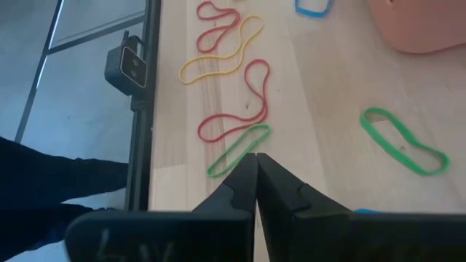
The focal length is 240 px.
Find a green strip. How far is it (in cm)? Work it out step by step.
Location: (392, 150)
Edges: (392, 157), (411, 132)
Apparent span = √((411 - 392)² + (157 - 132)²) = 31 px
True span ≈ 2.9 cm
Depth = focal length · true span / apparent span = 240 · 2.9 / 31 = 22.5 cm
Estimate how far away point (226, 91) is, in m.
0.285
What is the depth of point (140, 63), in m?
0.306
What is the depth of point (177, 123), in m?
0.289
